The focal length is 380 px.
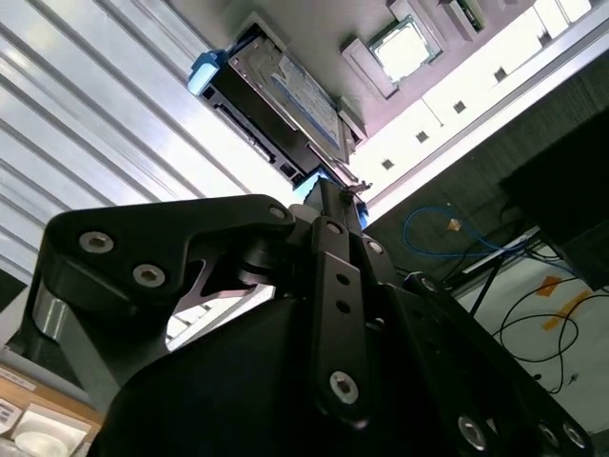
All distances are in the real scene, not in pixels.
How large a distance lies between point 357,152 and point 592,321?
59.93 inches

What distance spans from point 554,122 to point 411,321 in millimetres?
1306

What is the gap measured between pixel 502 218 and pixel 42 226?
1322mm

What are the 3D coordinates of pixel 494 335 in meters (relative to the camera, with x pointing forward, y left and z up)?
(1.441, -0.736, -0.421)

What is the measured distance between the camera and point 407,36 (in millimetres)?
284

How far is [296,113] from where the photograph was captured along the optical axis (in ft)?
0.669

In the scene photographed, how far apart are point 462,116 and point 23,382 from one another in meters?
0.822

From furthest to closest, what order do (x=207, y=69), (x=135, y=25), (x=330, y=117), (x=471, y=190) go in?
1. (x=471, y=190)
2. (x=135, y=25)
3. (x=330, y=117)
4. (x=207, y=69)

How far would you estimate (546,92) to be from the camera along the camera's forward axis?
320 mm

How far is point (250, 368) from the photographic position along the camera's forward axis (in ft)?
0.220

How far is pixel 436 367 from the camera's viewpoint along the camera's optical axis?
0.244ft

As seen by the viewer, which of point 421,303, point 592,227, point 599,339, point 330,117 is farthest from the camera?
point 599,339

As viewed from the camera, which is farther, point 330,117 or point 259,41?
point 330,117

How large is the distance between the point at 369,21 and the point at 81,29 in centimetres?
23.6

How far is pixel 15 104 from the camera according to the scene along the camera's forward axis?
1.120ft

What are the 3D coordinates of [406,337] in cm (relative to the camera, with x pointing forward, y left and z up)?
(8.1, -2.2, -2.4)

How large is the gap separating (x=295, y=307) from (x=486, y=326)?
1.539m

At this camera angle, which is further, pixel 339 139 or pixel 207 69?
pixel 339 139

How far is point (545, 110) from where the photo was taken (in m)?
1.102

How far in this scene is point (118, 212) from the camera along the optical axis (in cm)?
8.3

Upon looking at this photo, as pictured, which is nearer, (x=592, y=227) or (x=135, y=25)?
(x=135, y=25)

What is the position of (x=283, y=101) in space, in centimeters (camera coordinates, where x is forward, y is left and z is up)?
(19.8, 1.1, 6.6)

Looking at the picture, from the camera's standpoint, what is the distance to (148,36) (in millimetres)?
309
